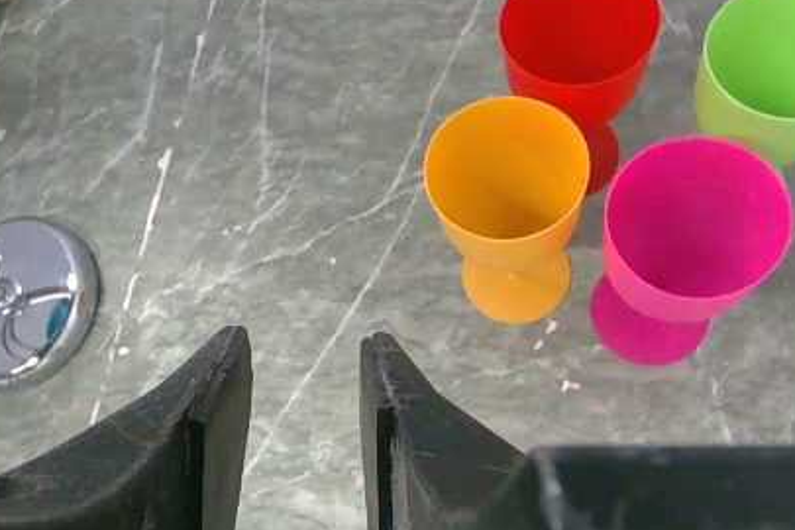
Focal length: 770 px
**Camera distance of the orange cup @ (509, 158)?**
It's about 0.443 m away.

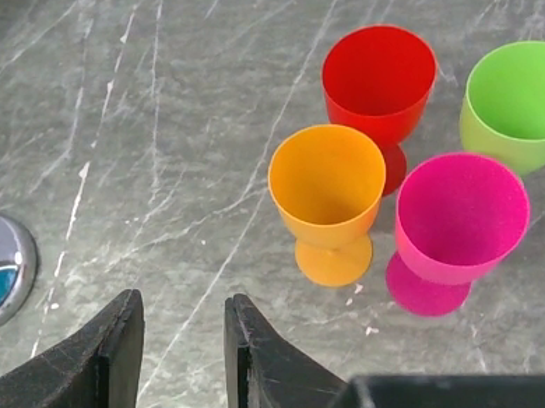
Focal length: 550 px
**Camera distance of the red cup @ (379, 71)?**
It's about 0.461 m away.

